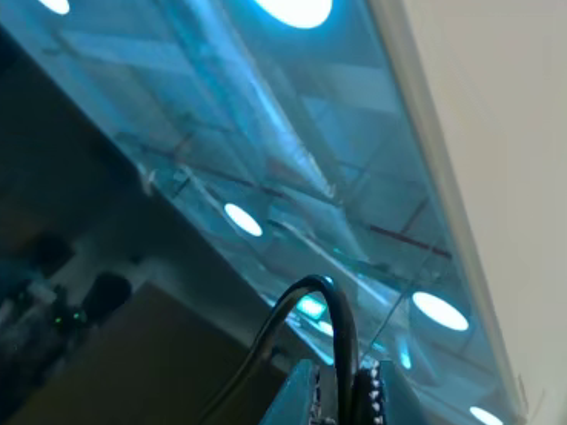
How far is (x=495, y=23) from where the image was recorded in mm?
1003

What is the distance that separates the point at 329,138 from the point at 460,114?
521 mm

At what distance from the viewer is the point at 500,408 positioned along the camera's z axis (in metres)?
2.340

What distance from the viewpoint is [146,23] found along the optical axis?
5.650 feet

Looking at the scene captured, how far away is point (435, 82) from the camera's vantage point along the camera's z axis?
91.4 centimetres

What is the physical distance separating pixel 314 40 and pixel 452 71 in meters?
0.320

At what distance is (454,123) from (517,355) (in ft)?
3.932

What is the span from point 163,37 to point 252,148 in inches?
19.50

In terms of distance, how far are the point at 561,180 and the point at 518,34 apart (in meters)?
0.702

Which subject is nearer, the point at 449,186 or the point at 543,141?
the point at 449,186

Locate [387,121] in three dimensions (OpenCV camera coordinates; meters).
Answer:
(0.266, -0.230, 1.242)

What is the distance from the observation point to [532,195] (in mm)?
1425

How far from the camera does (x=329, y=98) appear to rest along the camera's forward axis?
4.152ft

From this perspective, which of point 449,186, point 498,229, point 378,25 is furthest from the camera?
point 498,229

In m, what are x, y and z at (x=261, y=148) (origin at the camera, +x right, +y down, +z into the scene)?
(-0.075, -0.246, 1.931)

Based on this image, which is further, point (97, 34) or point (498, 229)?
point (97, 34)

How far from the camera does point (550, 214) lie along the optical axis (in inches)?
62.95

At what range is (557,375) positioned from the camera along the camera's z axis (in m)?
2.423

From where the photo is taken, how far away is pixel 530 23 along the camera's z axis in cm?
111.3

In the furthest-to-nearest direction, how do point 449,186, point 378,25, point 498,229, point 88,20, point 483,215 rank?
point 88,20 → point 498,229 → point 483,215 → point 449,186 → point 378,25

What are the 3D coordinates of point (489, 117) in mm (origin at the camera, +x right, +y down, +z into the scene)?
(475, -220, 1100)

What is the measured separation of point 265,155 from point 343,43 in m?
0.959
